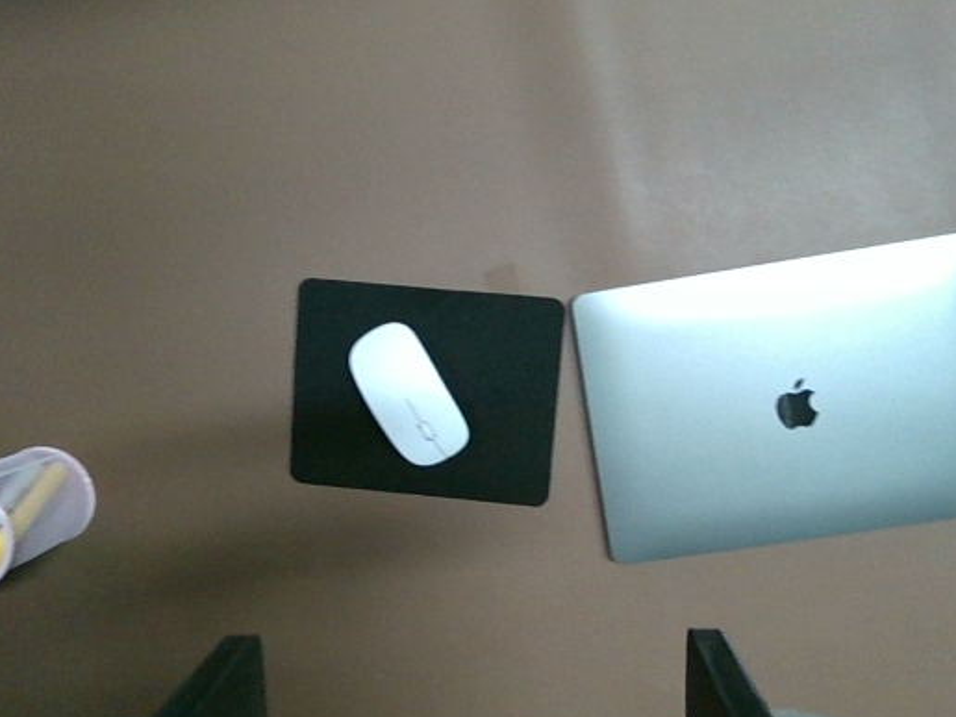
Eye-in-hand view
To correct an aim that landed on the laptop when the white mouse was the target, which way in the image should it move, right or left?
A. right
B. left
B
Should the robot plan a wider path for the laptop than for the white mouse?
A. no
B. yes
B
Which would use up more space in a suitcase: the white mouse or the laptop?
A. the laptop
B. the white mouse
A
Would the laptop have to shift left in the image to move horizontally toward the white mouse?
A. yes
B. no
A
